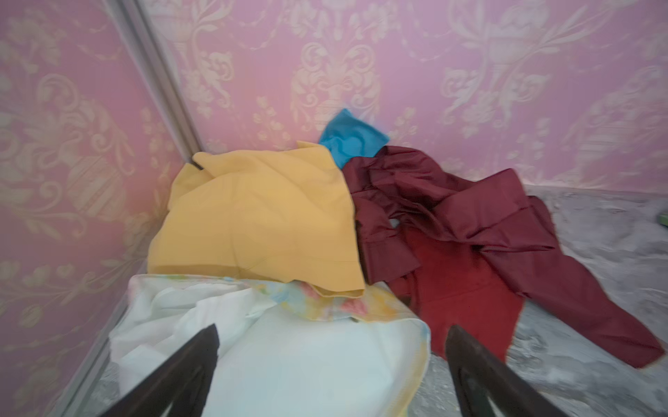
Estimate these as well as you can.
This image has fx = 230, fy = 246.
What depth does the camera see the maroon cloth at (470,216) at, in centimeters? No need to be exact. Digits only.
32

Is the spot at pixel (559,122) or is the mustard yellow cloth at (260,223) the farther one from the camera?
spot at pixel (559,122)

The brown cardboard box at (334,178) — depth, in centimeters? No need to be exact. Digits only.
no brown cardboard box in this image

distance camera the white flower-print sheet at (307,360)
Give it in centimeters. No need to be exact. Digits only.
28

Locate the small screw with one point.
no small screw visible

